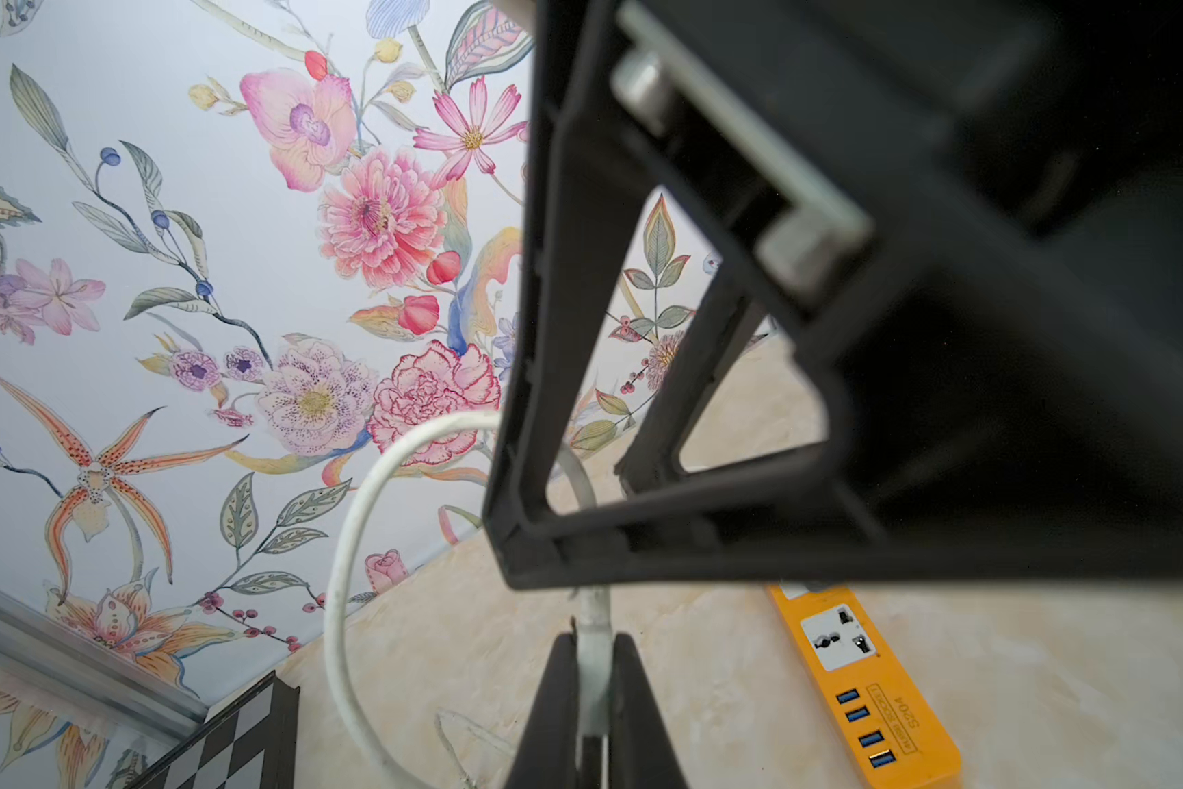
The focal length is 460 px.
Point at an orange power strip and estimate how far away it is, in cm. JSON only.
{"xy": [906, 757], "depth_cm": 24.4}
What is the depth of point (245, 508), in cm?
50.0
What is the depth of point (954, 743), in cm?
24.1
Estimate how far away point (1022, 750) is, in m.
0.252
